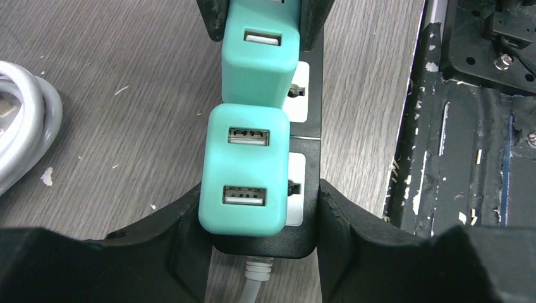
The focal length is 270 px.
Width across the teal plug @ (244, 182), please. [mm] About 25 mm, judging by the image.
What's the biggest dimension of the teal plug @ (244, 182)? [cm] Looks like 3.9 cm.
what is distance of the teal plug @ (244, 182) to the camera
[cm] Estimated at 7.9 cm.
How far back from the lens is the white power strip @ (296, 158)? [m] Roughly 0.129 m from the viewpoint.
